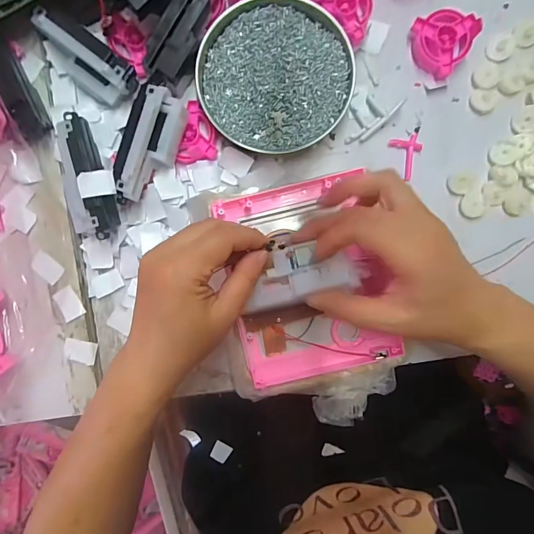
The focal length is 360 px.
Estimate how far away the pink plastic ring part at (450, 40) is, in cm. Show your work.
Edges: (475, 15), (433, 78)
True size ≈ 6.9 cm
Size in the image = √((475 − 433)² + (78 − 15)²) = 76 px
Depth = focal length × true size / size in the image = 360 × 6.9 / 76 = 32.7 cm
